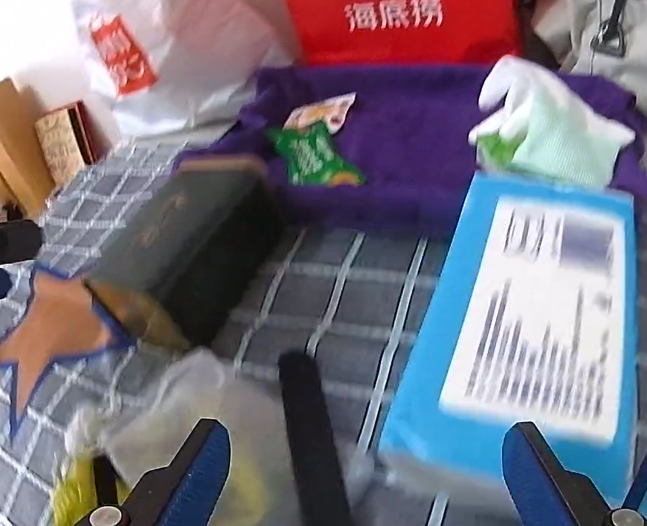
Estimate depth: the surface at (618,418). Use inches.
4.9 inches.
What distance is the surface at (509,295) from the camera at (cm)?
17.1 centimetres.
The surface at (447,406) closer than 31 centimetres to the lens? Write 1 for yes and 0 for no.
1
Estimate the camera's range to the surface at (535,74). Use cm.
27.6 centimetres.
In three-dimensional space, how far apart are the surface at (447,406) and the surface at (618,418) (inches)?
2.4 inches.
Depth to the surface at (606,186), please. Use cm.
24.3 centimetres.
